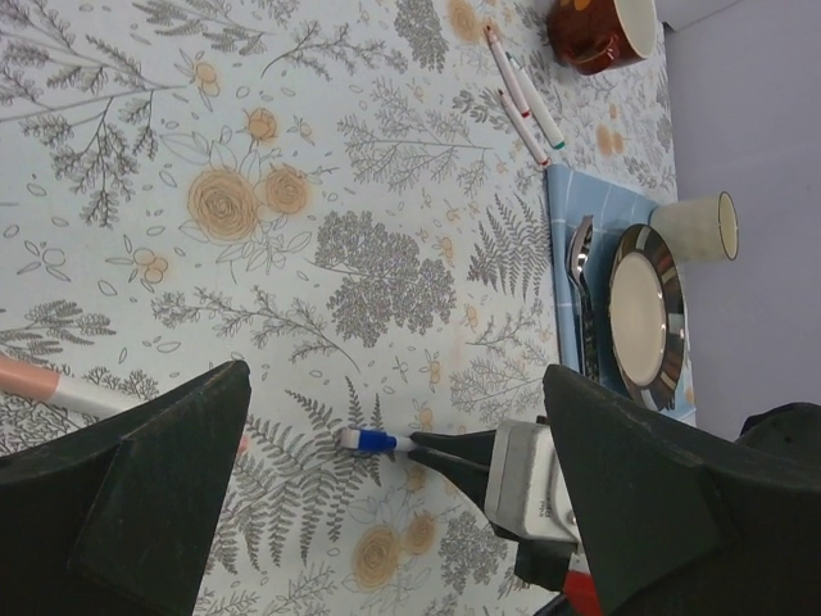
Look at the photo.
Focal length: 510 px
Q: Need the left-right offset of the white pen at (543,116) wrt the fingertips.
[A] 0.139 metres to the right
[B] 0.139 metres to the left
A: [A] 0.139 metres to the right
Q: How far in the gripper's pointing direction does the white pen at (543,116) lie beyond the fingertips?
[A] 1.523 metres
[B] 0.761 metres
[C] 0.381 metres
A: [C] 0.381 metres
